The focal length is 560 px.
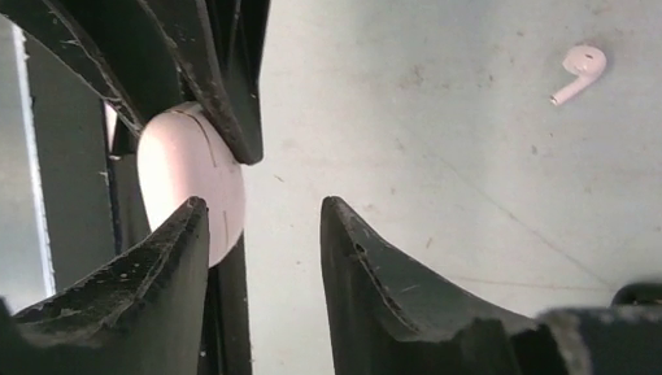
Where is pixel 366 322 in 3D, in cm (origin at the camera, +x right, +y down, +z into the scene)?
(0.5, 1.9, 8.3)

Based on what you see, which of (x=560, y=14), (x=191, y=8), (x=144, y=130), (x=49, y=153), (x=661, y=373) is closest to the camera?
(x=661, y=373)

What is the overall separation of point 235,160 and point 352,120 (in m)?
0.140

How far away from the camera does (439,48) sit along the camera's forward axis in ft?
0.984

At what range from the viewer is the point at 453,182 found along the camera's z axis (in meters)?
0.317

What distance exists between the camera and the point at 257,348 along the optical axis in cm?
37.6

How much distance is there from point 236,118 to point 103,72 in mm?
44

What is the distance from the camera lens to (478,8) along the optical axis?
0.953 ft

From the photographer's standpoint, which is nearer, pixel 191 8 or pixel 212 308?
pixel 191 8

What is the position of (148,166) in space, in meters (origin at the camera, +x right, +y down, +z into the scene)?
(-0.057, -0.006, 0.169)

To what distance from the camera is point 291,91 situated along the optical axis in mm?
325

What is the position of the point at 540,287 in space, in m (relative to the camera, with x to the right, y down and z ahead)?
(0.112, 0.053, 0.322)

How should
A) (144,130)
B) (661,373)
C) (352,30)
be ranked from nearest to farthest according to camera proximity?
(661,373) → (144,130) → (352,30)

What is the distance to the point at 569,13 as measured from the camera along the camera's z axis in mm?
282

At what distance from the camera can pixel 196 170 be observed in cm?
17.1

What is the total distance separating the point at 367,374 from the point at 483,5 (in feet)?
0.819

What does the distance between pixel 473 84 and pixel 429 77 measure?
0.075 ft

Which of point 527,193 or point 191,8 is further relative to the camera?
point 527,193

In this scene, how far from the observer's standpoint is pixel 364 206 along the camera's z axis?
1.092 feet

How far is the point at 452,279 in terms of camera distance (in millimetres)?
333

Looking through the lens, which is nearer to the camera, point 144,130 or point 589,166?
point 144,130

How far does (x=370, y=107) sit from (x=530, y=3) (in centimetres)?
9.6

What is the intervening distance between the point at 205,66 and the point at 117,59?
0.100 feet
